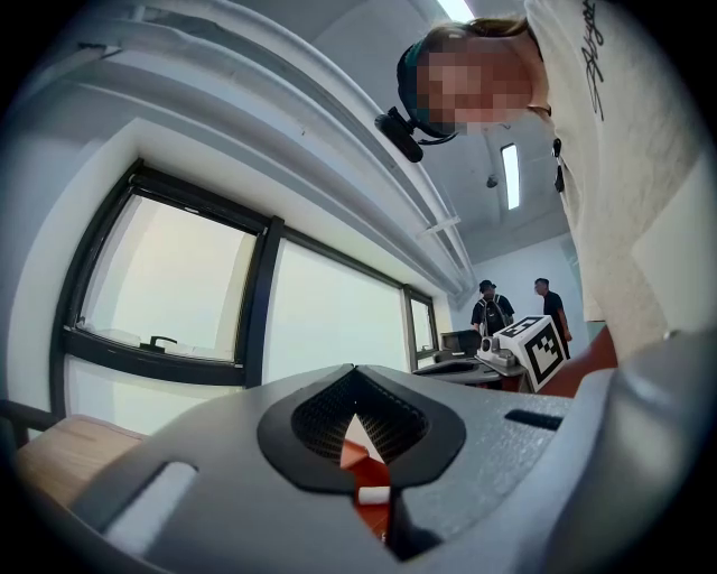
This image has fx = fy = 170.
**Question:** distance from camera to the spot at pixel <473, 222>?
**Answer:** 303.3 centimetres.

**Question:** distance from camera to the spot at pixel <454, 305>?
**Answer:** 315.1 centimetres.

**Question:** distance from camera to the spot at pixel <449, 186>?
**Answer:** 230.1 centimetres.

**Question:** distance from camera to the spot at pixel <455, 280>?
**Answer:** 271.5 centimetres.

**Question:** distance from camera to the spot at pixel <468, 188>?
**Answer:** 229.9 centimetres.

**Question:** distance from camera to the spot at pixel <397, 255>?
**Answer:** 149.8 centimetres.

